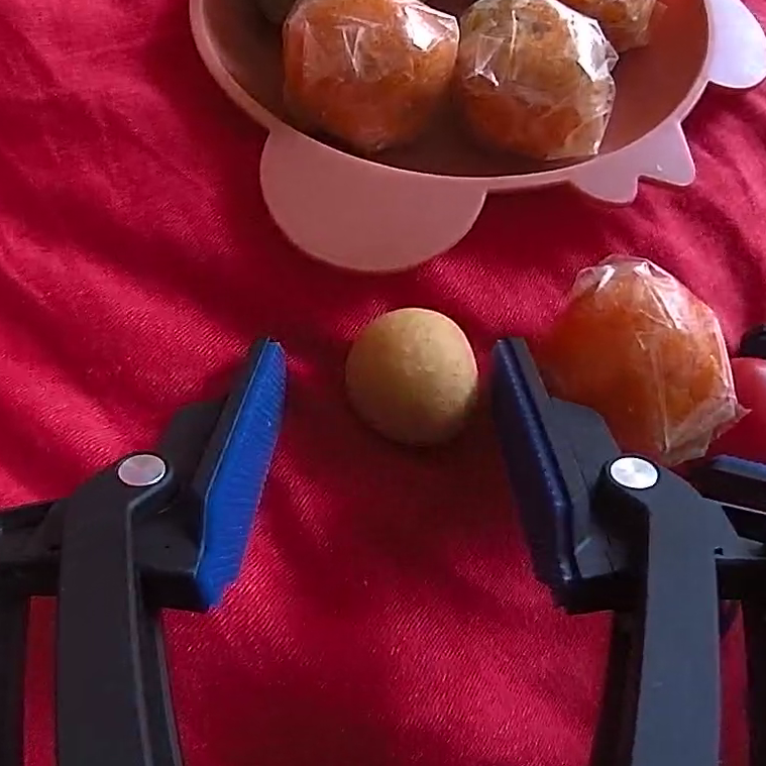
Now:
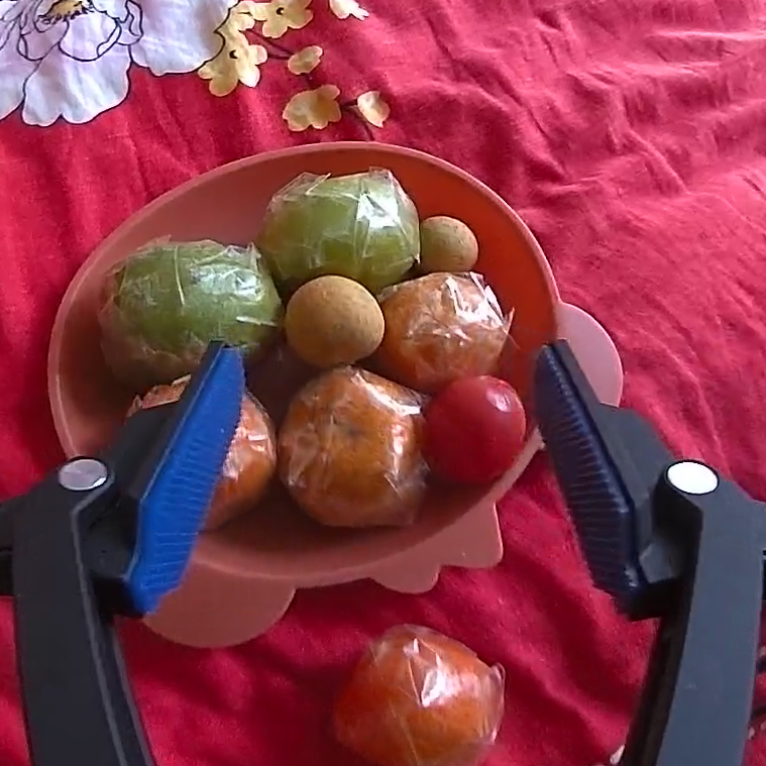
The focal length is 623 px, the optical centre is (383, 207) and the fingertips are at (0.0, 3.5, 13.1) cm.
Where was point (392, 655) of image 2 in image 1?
[623, 275]
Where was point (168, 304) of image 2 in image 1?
out of view
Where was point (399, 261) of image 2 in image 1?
out of view
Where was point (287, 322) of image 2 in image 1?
out of view
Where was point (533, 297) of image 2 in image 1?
out of view
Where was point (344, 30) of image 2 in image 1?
out of view
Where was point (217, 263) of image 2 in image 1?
out of view
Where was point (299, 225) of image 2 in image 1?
out of view
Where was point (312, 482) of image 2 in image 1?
[499, 74]
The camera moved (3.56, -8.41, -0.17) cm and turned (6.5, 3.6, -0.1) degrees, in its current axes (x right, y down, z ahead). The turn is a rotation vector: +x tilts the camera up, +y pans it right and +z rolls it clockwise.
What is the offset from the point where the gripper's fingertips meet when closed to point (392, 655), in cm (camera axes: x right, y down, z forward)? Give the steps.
Match in image 1: (623, 275)
Lens distortion: too large to triangulate
Estimated depth ≈ 12.2 cm
Right of the camera ≈ 0.2 cm
Down from the camera ≈ 10.8 cm
Offset = (right, down, depth) - fingertips = (0.2, 10.8, 12.2) - (0.0, 3.5, 13.1) = (0.2, 7.3, -0.9) cm
Would the fingertips close on that exact spot? no
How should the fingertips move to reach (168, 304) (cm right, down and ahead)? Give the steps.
Match in image 1: out of view, so can't triangulate
Estimated depth ≈ 15.3 cm
Right of the camera ≈ -5.6 cm
Down from the camera ≈ 2.5 cm
Offset = (right, down, depth) - fingertips = (-5.6, 2.5, 15.3) - (0.0, 3.5, 13.1) = (-5.6, -1.0, 2.2) cm
Would the fingertips close on that exact spot? no
